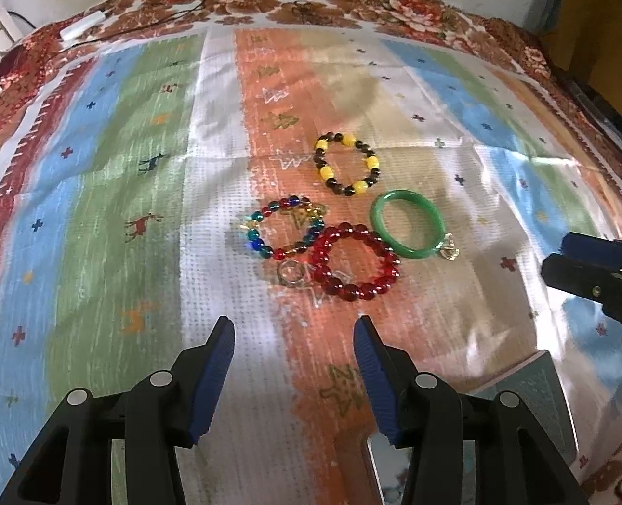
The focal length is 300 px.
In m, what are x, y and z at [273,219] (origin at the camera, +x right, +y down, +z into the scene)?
(-0.031, -0.028, 0.246)

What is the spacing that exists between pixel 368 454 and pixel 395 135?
32.5cm

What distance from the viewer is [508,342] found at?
209 mm

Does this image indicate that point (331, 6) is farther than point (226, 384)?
Yes

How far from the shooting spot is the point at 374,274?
9.17 inches

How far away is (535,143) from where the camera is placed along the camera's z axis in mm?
412

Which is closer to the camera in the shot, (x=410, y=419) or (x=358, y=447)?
(x=410, y=419)

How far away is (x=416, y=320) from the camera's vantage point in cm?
21.6

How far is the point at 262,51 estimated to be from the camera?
0.409 metres

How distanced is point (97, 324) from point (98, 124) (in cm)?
27.4

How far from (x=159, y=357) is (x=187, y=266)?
0.234 ft

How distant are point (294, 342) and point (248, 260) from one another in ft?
0.233

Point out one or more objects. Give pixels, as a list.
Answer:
- small clear ring (290,272)
- red bead bracelet (355,265)
- grey metal tin (543,396)
- white power strip (80,28)
- yellow-and-black bead bracelet (346,170)
- multicolour bead bracelet (283,234)

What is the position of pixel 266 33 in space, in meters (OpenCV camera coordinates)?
(-0.080, -0.425, 0.456)

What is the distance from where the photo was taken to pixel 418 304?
0.733 feet

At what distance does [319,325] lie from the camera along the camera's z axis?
205mm

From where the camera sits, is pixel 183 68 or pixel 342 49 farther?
pixel 342 49

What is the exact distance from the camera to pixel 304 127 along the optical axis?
1.035ft
